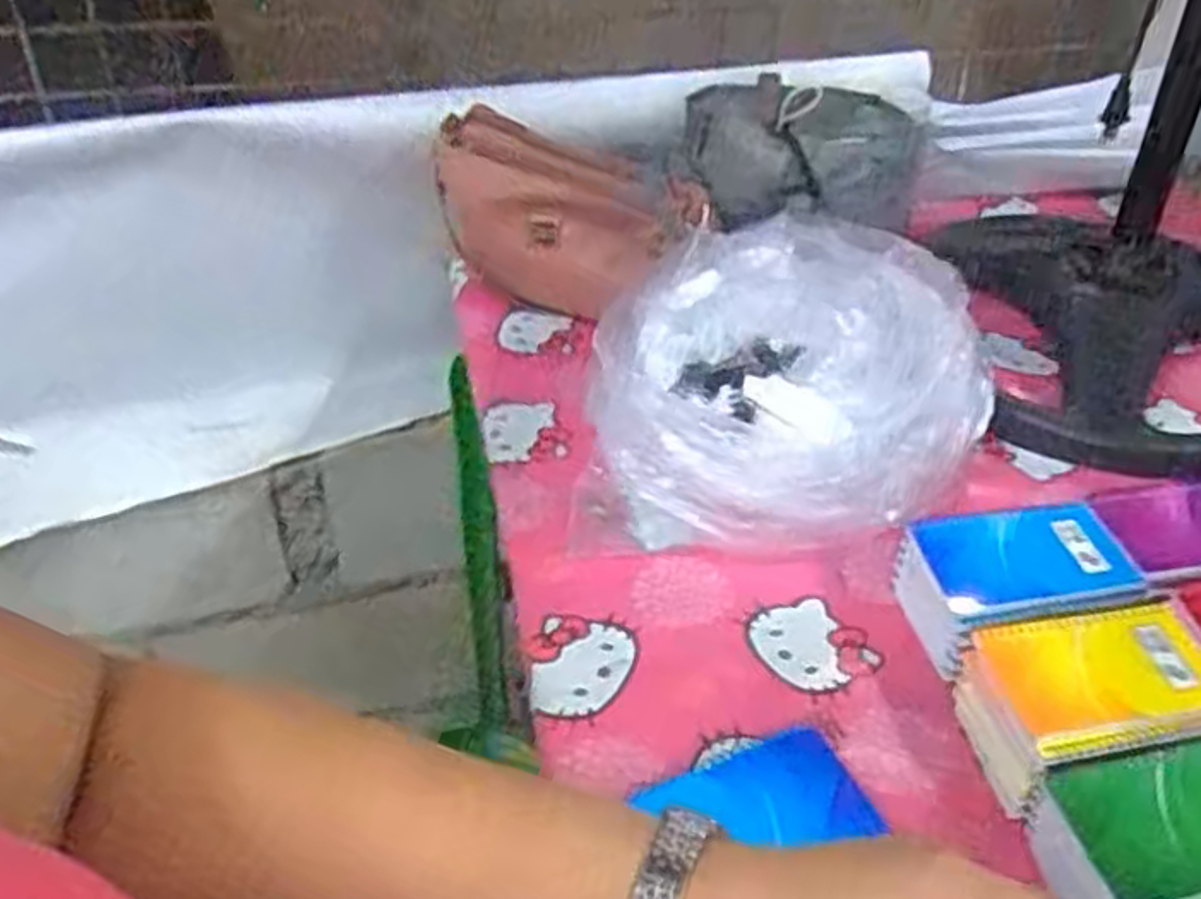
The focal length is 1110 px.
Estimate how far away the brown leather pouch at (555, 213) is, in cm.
94.6
